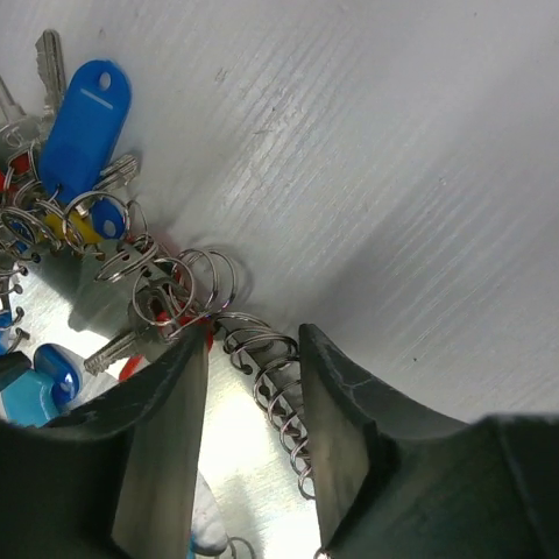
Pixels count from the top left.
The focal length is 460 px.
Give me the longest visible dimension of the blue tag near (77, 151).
~4.8 cm
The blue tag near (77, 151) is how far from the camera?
~15.1 cm
